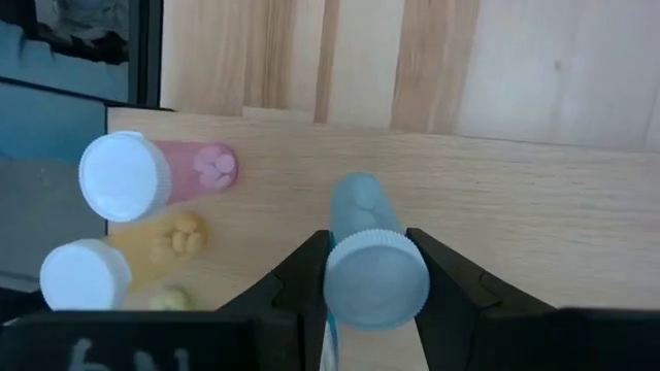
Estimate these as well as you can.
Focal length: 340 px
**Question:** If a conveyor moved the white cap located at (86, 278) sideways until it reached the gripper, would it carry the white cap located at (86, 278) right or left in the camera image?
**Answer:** right

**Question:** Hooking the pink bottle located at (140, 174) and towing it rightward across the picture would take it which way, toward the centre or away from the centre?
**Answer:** toward the centre

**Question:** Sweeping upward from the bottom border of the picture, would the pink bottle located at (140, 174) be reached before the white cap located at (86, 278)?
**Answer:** no

